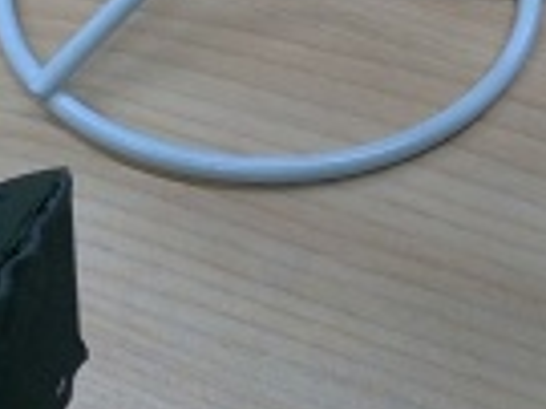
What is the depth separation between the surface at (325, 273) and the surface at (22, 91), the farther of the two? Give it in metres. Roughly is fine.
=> ~0.03 m
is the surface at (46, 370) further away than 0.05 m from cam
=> Yes
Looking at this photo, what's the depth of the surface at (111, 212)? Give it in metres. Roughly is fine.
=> ~0.18 m
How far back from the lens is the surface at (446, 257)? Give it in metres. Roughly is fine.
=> ~0.17 m
